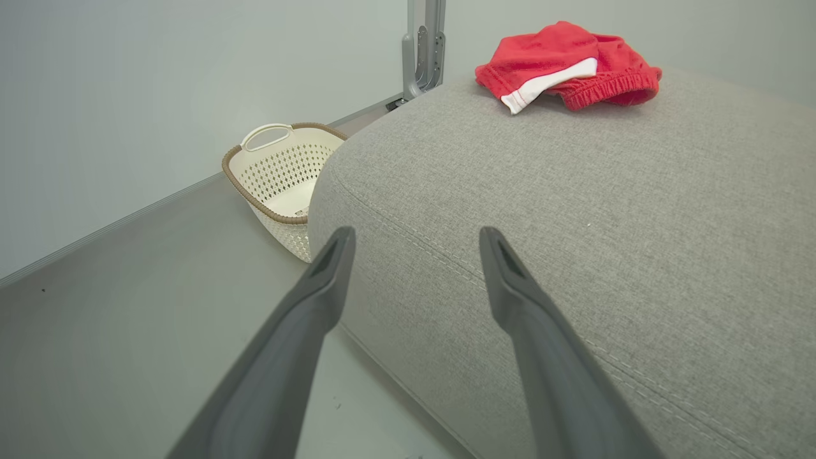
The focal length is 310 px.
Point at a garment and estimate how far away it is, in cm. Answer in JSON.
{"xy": [565, 61], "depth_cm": 29.1}
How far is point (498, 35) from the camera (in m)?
0.845
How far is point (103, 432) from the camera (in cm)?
36.4
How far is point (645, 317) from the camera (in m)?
0.171
